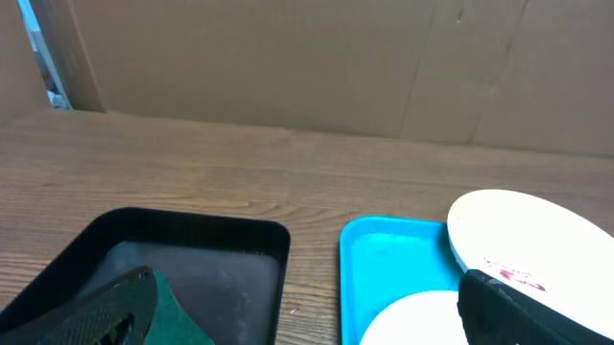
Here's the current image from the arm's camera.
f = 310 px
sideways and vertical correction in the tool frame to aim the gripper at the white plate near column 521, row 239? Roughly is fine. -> right: 25 cm and down: 16 cm
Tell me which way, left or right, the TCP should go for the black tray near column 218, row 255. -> left
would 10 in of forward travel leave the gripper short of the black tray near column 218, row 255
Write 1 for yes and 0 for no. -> 0
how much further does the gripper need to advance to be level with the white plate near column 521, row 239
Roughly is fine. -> about 22 cm
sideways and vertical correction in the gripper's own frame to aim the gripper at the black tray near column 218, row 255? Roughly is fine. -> left: 9 cm and down: 14 cm
